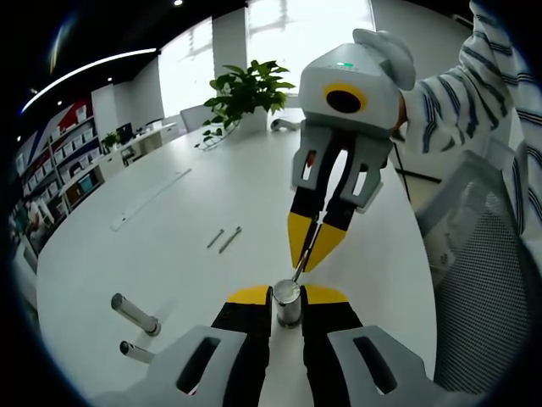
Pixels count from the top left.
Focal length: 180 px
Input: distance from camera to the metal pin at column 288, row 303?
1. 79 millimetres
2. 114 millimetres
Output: 2.
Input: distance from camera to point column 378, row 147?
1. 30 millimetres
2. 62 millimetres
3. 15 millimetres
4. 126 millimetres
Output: 4.
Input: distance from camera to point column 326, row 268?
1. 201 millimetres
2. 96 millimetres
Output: 1.
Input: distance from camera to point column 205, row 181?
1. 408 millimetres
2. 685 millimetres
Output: 1.
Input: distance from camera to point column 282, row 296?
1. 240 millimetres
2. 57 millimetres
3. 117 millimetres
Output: 3.
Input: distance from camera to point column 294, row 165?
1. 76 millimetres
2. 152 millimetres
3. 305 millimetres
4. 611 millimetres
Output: 2.
